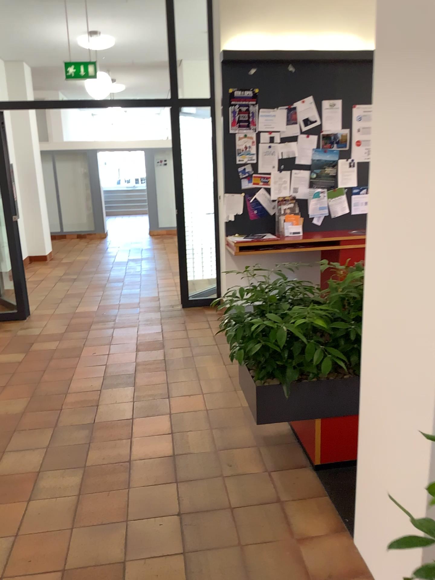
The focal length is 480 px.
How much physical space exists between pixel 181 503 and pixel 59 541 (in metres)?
0.58

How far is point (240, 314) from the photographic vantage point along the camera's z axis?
99.1 inches

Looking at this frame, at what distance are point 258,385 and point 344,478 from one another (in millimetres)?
662

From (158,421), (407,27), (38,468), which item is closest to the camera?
(407,27)

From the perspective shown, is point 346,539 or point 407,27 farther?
point 346,539

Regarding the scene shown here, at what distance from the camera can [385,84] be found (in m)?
1.56

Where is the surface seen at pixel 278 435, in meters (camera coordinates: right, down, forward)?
(0.38, 0.94, 2.97)

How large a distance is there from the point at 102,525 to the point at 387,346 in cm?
156

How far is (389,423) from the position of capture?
1.69 meters

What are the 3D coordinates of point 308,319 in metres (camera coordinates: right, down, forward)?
(0.45, 0.18, 2.35)

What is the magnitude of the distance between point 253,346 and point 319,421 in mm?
579

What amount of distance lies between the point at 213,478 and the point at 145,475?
37 centimetres

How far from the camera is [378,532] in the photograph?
6.11ft

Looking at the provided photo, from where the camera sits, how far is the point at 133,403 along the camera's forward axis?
11.3 ft

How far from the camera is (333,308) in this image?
8.11 ft

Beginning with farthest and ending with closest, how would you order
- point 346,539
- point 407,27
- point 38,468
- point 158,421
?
point 158,421
point 38,468
point 346,539
point 407,27

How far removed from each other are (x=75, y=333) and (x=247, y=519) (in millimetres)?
3133

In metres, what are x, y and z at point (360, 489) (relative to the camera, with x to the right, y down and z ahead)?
(0.58, 0.82, 1.92)

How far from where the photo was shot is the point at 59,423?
3172 millimetres

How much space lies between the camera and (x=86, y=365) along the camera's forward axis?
412cm

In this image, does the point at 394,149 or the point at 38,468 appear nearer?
the point at 394,149

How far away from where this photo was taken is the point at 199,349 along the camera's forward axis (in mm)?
4457

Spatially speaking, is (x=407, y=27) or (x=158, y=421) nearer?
(x=407, y=27)
